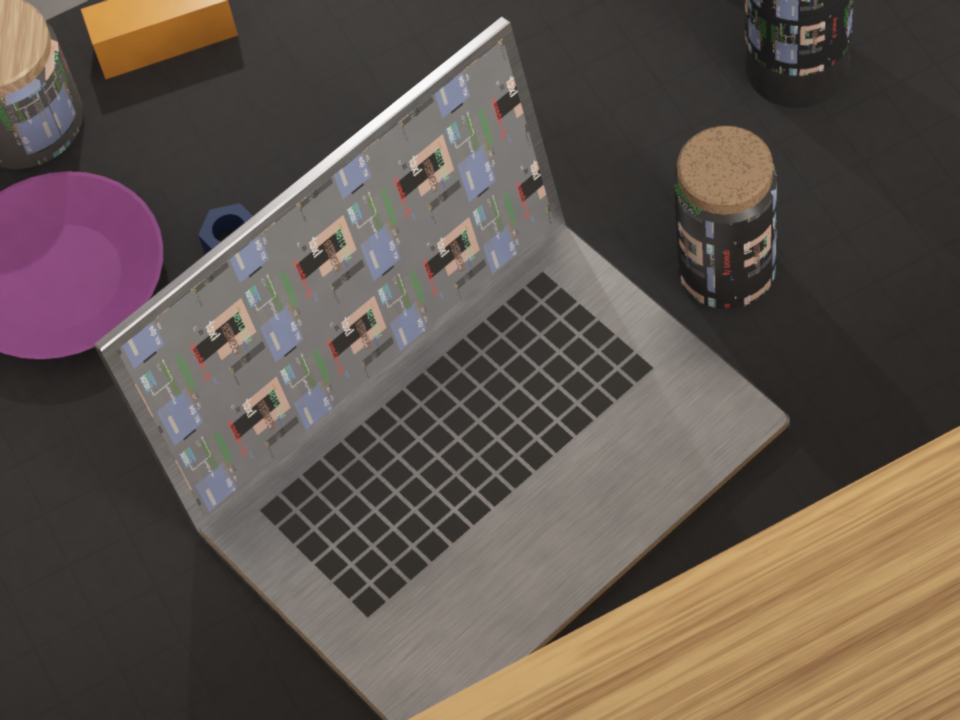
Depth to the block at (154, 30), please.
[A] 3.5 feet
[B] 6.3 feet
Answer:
[B] 6.3 feet
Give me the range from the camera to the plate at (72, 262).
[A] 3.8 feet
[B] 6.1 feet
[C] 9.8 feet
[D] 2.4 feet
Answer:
[B] 6.1 feet
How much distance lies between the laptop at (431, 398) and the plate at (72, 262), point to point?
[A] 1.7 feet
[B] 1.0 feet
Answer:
[B] 1.0 feet
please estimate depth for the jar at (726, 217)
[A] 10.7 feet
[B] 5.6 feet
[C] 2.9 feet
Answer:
[B] 5.6 feet
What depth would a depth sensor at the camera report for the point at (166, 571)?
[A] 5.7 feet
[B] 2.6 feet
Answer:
[A] 5.7 feet
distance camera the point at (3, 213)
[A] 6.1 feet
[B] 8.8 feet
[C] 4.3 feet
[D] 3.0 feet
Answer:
[A] 6.1 feet
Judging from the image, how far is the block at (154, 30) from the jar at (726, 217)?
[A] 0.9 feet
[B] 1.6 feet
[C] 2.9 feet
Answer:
[B] 1.6 feet
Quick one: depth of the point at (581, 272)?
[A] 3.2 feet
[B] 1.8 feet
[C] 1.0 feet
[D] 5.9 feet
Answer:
[D] 5.9 feet
